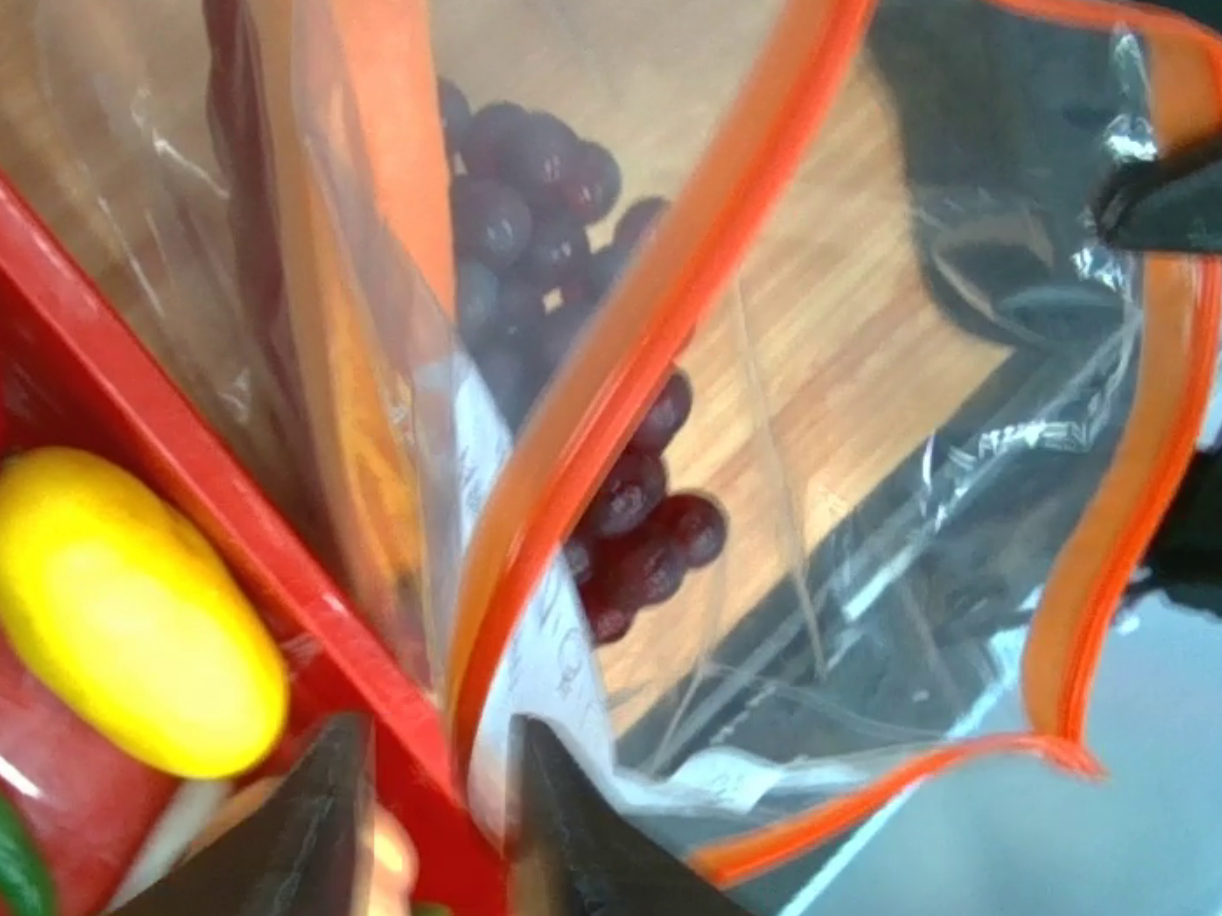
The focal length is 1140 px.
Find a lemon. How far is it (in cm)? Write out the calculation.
Location: (123, 612)
Endpoints: (58, 694), (202, 534)
Span in pixels = √((202 - 58)² + (694 - 534)²) = 215 px
True span ≈ 5.7 cm
Depth = focal length · true span / span in pixels = 1140 · 5.7 / 215 = 30.2 cm
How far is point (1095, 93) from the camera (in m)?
0.194
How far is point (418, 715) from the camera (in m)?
0.331
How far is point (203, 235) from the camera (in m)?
0.338
